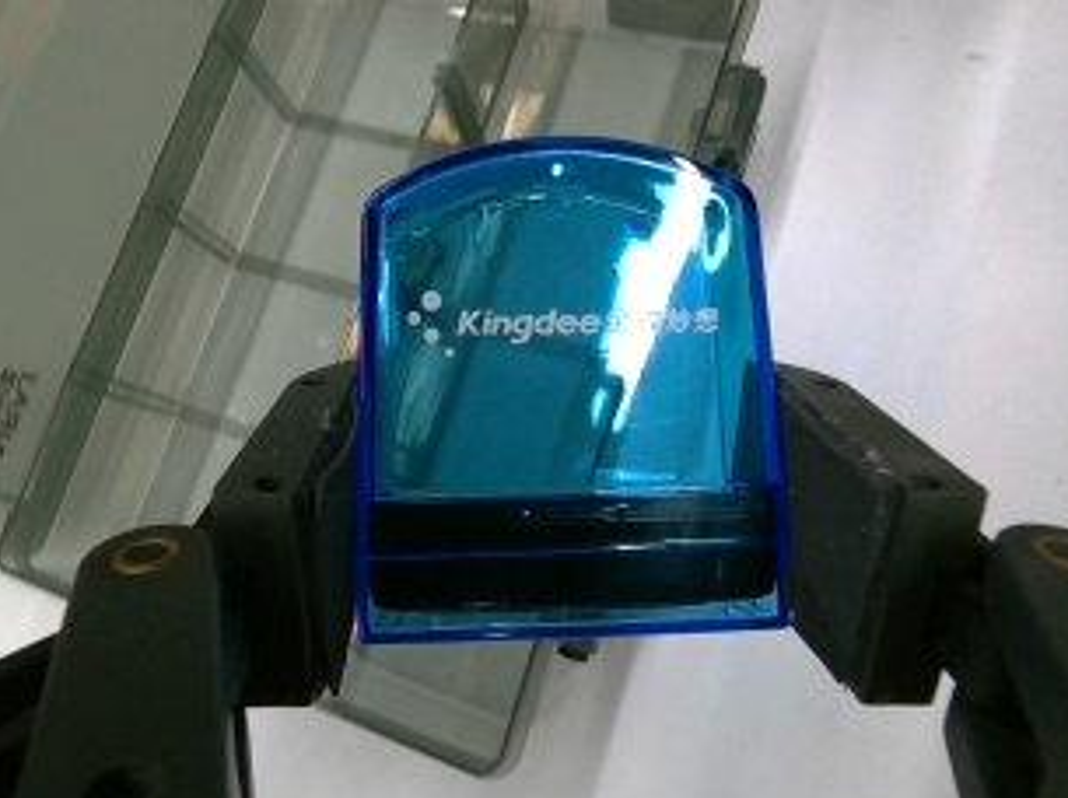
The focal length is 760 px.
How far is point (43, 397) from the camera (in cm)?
23.2
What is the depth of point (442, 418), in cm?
8.3
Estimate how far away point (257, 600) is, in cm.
7.0
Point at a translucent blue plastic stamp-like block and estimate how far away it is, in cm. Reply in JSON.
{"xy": [569, 509], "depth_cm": 8.1}
